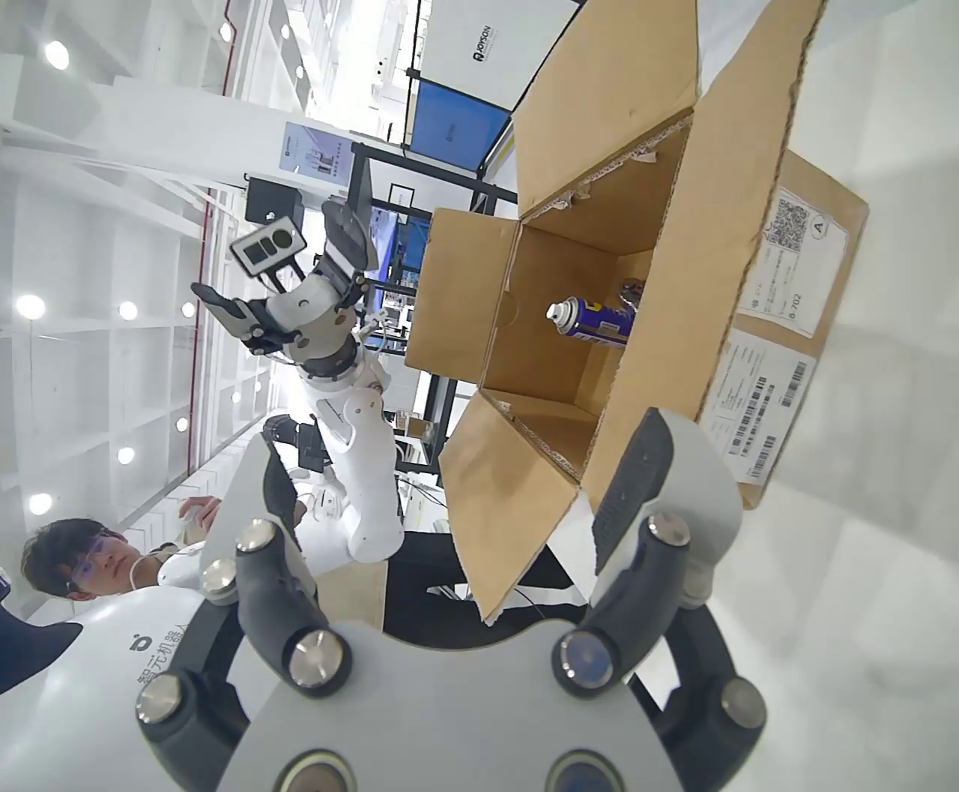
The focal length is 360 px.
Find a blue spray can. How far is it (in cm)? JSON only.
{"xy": [592, 320], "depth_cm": 38.5}
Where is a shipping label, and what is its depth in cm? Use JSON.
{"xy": [778, 354], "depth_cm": 24.2}
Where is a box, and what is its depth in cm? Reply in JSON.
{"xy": [571, 165], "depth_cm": 32.5}
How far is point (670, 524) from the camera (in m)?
0.072
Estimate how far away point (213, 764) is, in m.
0.051
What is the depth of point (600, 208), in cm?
35.6
